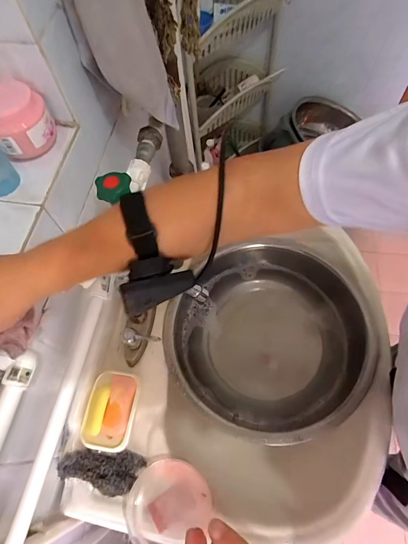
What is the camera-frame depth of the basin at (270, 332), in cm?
64.7
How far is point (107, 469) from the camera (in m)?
0.483
